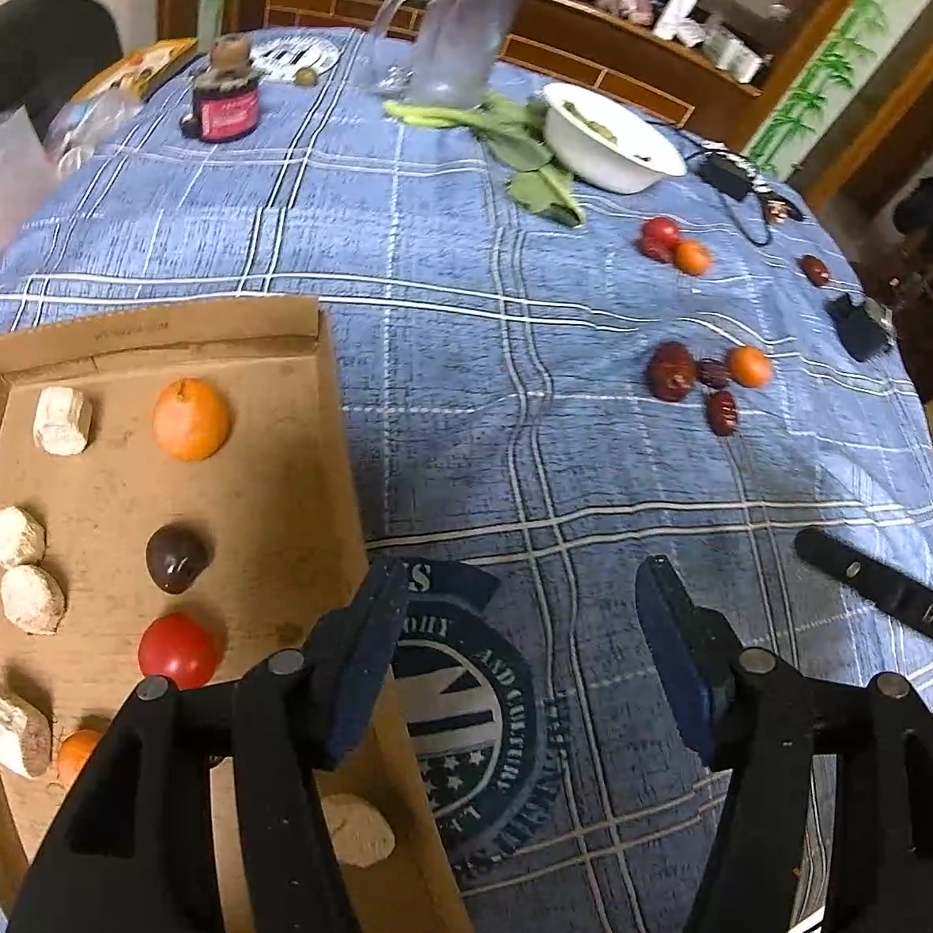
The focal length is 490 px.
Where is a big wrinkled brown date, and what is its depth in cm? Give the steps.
Location: (671, 371)
Edges: (647, 365), (695, 377)
Size in the image = √((695 − 647)² + (377 − 365)²) = 49 px
True size ≈ 3.1 cm
Distance from the camera = focal length × true size / size in the image = 490 × 3.1 / 49 = 31.0 cm
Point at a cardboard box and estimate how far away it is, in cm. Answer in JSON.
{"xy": [276, 503], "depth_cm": 19.0}
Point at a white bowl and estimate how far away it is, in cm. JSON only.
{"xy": [627, 167], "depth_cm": 36.0}
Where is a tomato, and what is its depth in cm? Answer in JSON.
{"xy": [175, 649], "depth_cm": 12.4}
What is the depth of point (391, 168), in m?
0.324
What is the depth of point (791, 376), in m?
0.355
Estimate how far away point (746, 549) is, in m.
0.271
